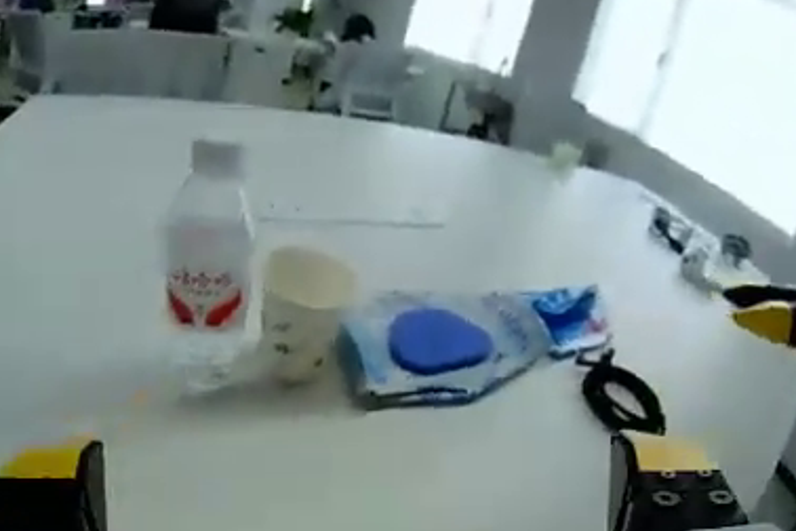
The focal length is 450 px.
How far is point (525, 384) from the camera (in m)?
0.386
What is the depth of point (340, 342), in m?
0.380
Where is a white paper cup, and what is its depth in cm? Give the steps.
Position in the image: (306, 283)
Endpoints: (303, 379), (311, 248)
Size in pixels = sqrt((311 - 303)^2 + (379 - 248)^2) = 131 px
Actual size ≈ 9.7 cm
Depth = focal length * actual size / size in pixels = 450 * 9.7 / 131 = 33.3 cm
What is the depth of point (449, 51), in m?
3.841
